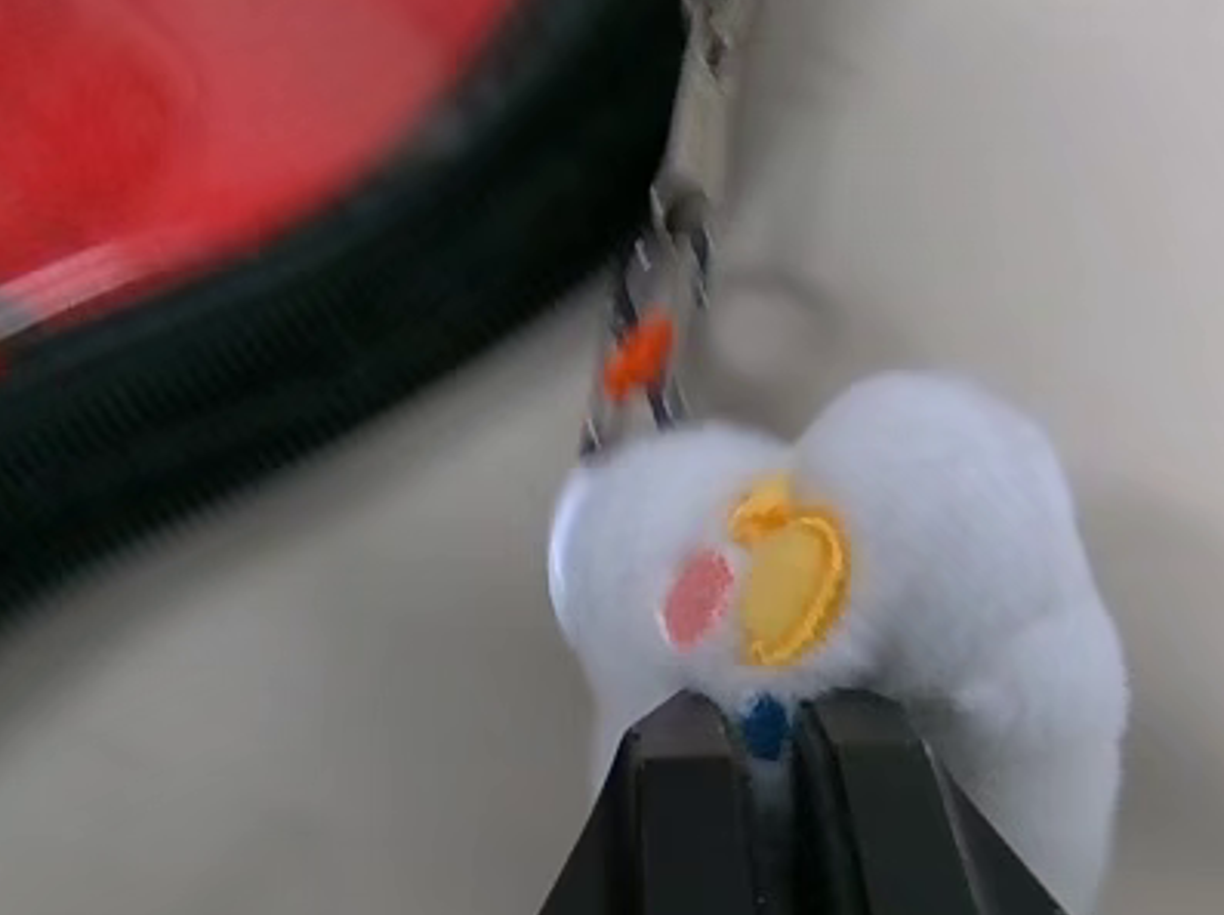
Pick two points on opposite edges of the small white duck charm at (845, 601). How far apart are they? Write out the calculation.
Real span ≈ 5.0 cm
Edges: (550, 518), (1125, 681)
Span in pixels = √((1125 − 550)² + (681 − 518)²) = 598 px
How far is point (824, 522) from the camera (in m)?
0.094
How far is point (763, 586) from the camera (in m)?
0.092
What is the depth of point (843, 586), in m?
0.090
